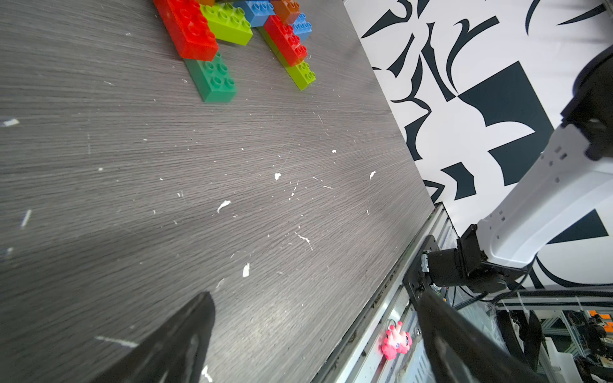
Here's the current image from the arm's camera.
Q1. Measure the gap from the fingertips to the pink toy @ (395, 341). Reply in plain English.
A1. The gap from the gripper tips to the pink toy @ (395, 341) is around 10.5 inches.

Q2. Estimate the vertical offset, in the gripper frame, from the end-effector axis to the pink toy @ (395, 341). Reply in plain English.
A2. The gripper's vertical error to the pink toy @ (395, 341), expressed in its own frame, is 8.6 inches down.

